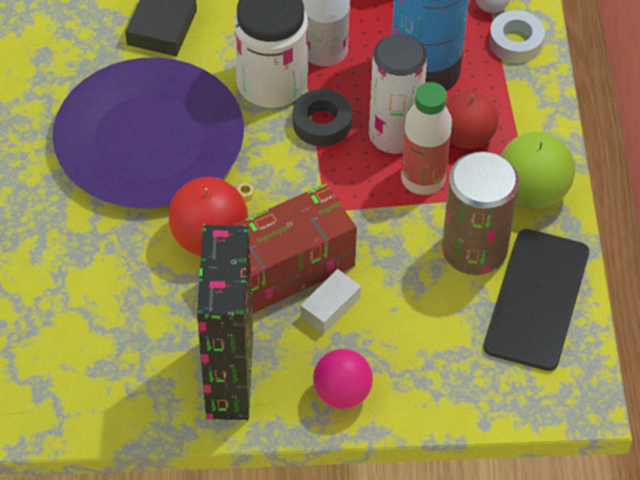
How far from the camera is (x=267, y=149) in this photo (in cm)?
189.9

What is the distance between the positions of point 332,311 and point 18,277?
12.35 inches

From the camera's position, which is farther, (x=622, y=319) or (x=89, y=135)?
(x=622, y=319)

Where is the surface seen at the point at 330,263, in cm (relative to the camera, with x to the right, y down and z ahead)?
(1.0, 2.3, 178.8)

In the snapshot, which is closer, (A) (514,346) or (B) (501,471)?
(A) (514,346)

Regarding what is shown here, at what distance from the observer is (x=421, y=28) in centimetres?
185.3

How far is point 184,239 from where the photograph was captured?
5.844 ft

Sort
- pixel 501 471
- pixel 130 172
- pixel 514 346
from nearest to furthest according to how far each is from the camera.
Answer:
pixel 514 346
pixel 130 172
pixel 501 471

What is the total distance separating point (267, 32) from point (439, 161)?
0.704ft

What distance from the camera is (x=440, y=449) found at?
1708 millimetres

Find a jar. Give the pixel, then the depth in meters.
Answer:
[271,51], 1.848 meters

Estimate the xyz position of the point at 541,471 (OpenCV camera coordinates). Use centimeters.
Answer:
(32.9, 34.3, 272.2)

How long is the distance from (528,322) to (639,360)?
1105 millimetres

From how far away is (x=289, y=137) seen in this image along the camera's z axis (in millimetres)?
1909

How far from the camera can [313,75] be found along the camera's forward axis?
195.5cm

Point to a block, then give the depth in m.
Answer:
[330, 301], 1.768 m

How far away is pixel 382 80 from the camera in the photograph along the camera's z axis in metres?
1.804

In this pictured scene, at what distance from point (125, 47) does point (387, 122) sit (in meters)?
0.317

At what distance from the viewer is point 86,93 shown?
1923mm
